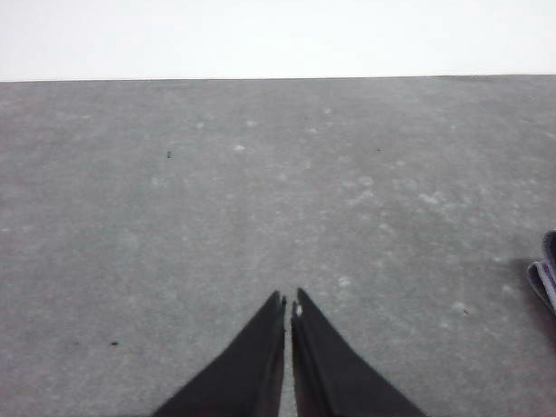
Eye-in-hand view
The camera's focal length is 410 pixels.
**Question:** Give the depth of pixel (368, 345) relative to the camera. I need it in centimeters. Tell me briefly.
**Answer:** The distance between the lens and pixel (368, 345) is 24.9 centimeters.

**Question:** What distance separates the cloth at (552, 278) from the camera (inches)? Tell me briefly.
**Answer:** The z-distance from the camera to the cloth at (552, 278) is 10.6 inches.

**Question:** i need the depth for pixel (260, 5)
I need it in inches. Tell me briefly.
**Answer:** The distance from the camera to pixel (260, 5) is 25.0 inches.

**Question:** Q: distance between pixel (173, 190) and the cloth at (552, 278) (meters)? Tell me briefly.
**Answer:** Pixel (173, 190) and the cloth at (552, 278) sit about 0.315 meters from each other.

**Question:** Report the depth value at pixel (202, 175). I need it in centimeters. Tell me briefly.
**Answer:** In this image, the depth of pixel (202, 175) is roughly 42.1 centimeters.

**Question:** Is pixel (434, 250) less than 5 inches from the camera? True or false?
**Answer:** False.

